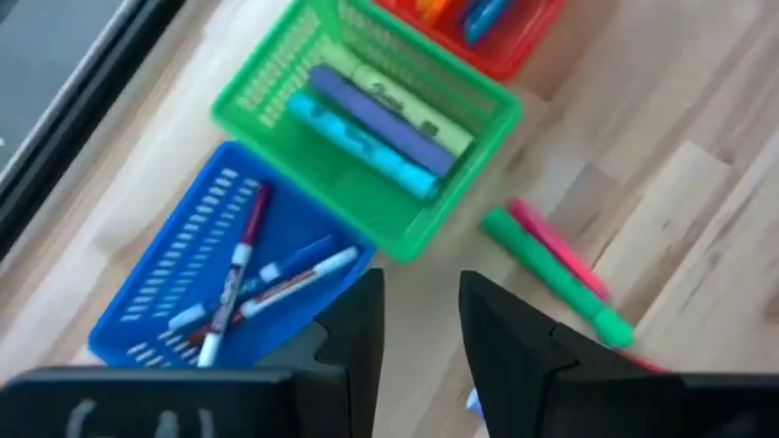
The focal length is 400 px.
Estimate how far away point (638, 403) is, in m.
0.042
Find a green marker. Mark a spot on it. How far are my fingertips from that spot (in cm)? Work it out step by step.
Where the fingertips would meet: pixel (428, 291), depth ≈ 11.0 cm
Green marker: pixel (554, 274), depth ≈ 25.3 cm
Ahead = object depth - fingertip depth = 25.3 - 11.0 = 14.3 cm
Right of the fingertips ≈ 9.4 cm
Down from the fingertips ≈ 1.4 cm
Distance = sqrt(ahead^2 + right^2 + down^2) = sqrt(14.3^2 + 9.4^2 + 1.4^2) = 17.2 cm
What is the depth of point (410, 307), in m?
0.274
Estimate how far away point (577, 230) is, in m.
0.268
